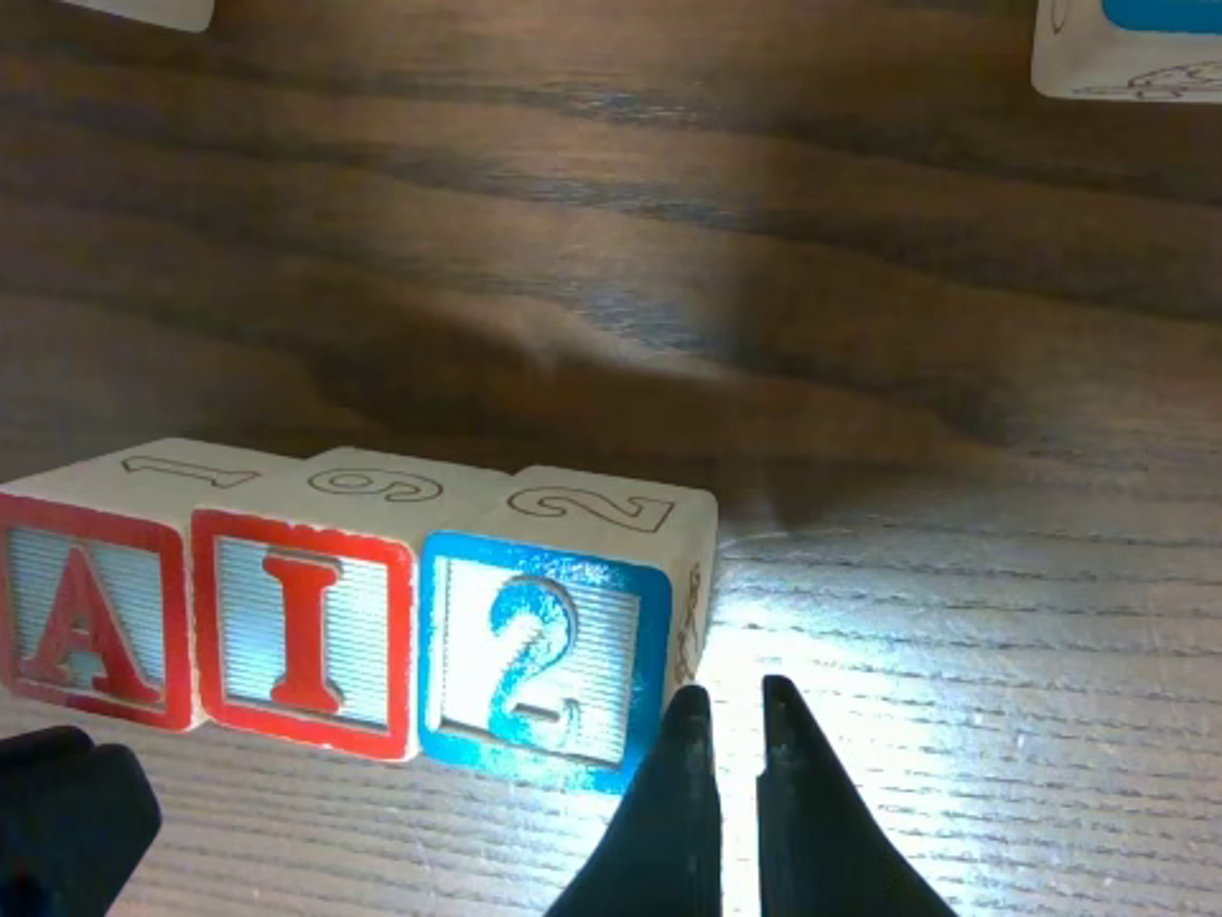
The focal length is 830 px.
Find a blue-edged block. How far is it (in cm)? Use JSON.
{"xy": [492, 574], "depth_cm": 9.2}
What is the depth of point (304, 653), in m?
0.099
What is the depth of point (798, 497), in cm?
11.5
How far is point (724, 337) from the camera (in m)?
0.112
